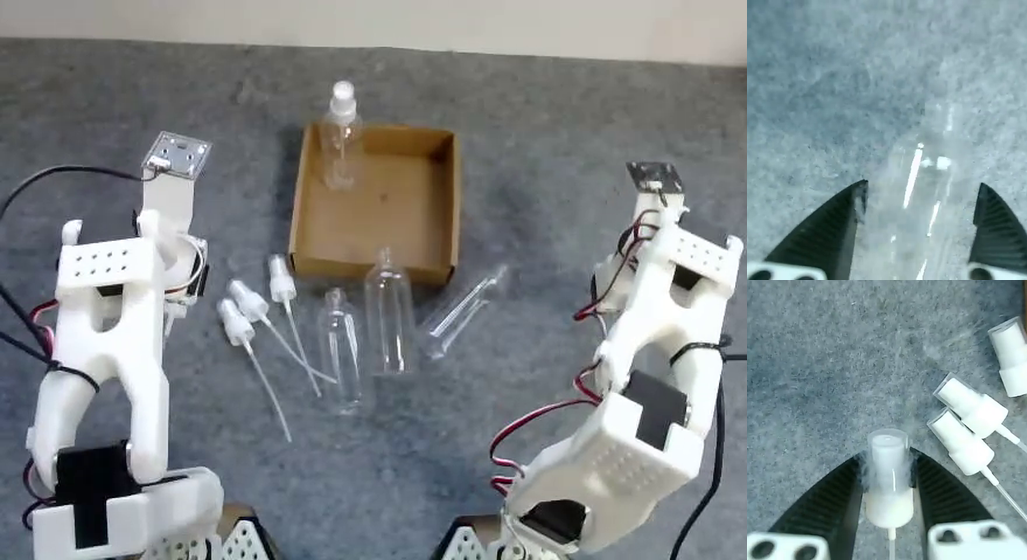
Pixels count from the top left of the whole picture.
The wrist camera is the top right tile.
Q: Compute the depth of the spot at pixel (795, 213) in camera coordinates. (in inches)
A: ~6.2 in
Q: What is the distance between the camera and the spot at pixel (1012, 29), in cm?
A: ~12.7 cm
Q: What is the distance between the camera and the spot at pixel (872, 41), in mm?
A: ~129 mm
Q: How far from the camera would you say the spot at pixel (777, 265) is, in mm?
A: ~75 mm
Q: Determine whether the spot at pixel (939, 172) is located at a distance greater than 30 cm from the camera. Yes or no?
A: no
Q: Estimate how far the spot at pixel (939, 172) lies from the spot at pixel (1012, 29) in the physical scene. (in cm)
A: ~8.2 cm
